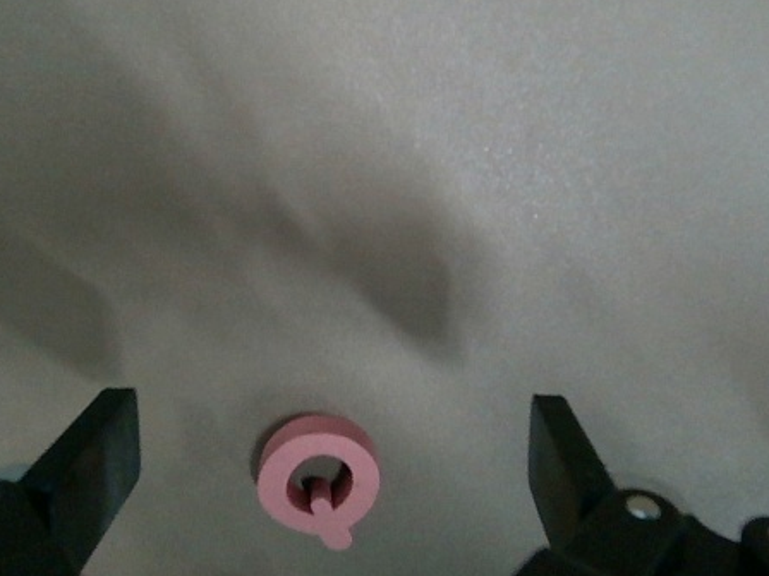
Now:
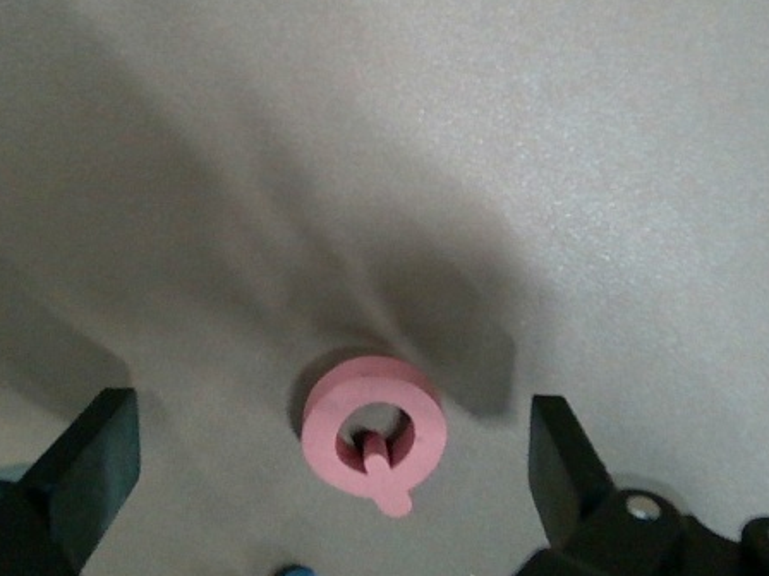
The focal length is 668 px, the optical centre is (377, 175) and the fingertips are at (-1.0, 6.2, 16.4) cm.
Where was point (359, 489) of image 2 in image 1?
[307, 527]
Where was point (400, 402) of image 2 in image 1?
[340, 454]
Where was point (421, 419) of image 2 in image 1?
[357, 467]
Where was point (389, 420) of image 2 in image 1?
[333, 467]
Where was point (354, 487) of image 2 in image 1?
[302, 526]
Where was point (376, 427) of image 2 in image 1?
[322, 473]
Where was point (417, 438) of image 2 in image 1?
[355, 483]
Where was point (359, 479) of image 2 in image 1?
[307, 518]
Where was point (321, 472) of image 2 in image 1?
[274, 513]
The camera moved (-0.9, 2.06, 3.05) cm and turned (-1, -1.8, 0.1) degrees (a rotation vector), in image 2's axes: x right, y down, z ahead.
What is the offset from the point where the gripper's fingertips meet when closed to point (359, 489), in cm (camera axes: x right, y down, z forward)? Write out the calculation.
Match in image 1: (307, 527)
Lens distortion: small
Corrected for the turn = (307, 527) rotated by (1, 1.8, -0.1) degrees = (329, 511)
Parallax in x = 329 − 359 = -30 px
Pixels from centre = 329 − 377 = -48 px
Depth = (focal length × move right − pixels from centre × move ahead) / parallax = (668 × (-0.9) − (-48) × 3.05) / (-30) = (-601.2 − (-146.4)) / (-30) = -454.8 / (-30) = 15.2 cm
Right of the camera = (x − centre x) × depth / focal length = (359 − 377) × 15.2 / 668 = -0.4 cm
Down from the camera = (y − centre y) × depth / focal length = (489 − 175) × 15.2 / 668 = 7.1 cm
From the fingertips = (right, down, depth) − fingertips = (-0.4, 7.1, 15.2) − (-1.0, 6.2, 16.4) = (0.6, 0.9, -1.2) cm
Between the fingers? yes
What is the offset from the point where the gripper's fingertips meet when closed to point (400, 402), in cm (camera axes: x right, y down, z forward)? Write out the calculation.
Match in image 1: (340, 454)
Lens distortion: small
Corrected for the turn = (340, 454) rotated by (1, 1.8, -0.1) degrees = (362, 440)
Parallax in x = 362 − 400 = -38 px
Pixels from centre = 362 − 377 = -15 px
Depth = (focal length × move right − pixels from centre × move ahead) / parallax = (668 × (-0.9) − (-15) × 3.05) / (-38) = (-601.2 − (-45.75)) / (-38) = -555.45 / (-38) = 14.6 cm
Right of the camera = (x − centre x) × depth / focal length = (400 − 377) × 14.6 / 668 = 0.5 cm
Down from the camera = (y − centre y) × depth / focal length = (402 − 175) × 14.6 / 668 = 5.0 cm
From the fingertips = (right, down, depth) − fingertips = (0.5, 5.0, 14.6) − (-1.0, 6.2, 16.4) = (1.5, -1.2, -1.8) cm
Between the fingers? maybe
